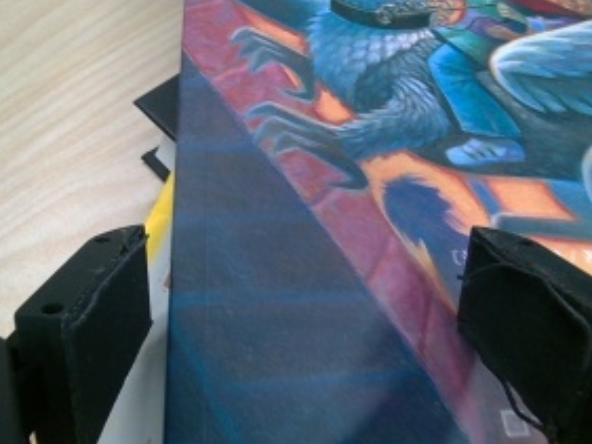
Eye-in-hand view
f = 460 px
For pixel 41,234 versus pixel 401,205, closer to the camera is pixel 401,205.
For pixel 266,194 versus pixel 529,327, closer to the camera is pixel 529,327.
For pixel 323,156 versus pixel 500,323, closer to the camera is pixel 500,323.
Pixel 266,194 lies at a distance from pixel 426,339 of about 0.047 m.
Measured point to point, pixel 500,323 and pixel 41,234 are 0.160 m apart.
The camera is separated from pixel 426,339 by 0.095 m.
